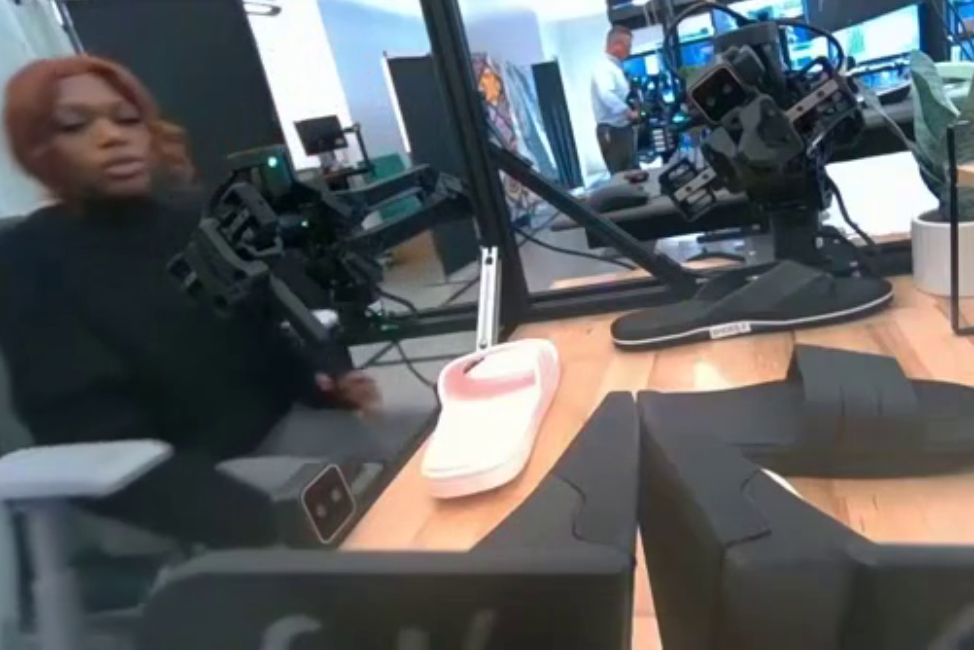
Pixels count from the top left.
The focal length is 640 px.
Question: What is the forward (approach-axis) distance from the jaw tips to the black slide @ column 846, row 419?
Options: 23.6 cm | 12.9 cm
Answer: 23.6 cm

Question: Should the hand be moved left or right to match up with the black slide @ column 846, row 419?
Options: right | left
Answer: right

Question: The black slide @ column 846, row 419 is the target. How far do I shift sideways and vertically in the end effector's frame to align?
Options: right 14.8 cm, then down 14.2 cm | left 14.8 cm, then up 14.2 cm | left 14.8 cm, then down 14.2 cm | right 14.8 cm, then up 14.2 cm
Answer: right 14.8 cm, then down 14.2 cm

